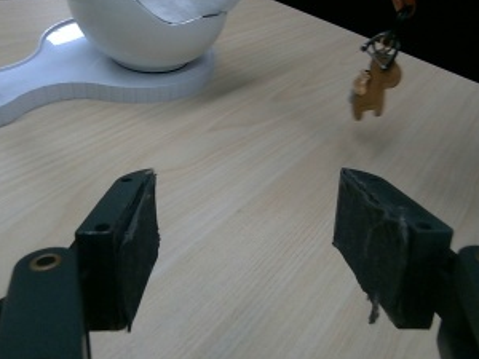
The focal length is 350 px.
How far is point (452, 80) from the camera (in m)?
0.435
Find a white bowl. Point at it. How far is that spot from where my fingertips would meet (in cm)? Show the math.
Where the fingertips would meet: pixel (249, 192), depth ≈ 11.4 cm
White bowl: pixel (154, 45), depth ≈ 26.8 cm
Ahead = object depth - fingertip depth = 26.8 - 11.4 = 15.4 cm
Right of the fingertips ≈ -6.1 cm
Down from the fingertips ≈ -10.4 cm
Straight-line distance = sqrt(ahead^2 + right^2 + down^2) = sqrt(15.4^2 + (-6.1)^2 + (-10.4)^2) = 19.6 cm
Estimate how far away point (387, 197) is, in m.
0.083
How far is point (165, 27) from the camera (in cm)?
25.8
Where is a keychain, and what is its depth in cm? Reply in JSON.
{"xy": [379, 77], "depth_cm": 25.8}
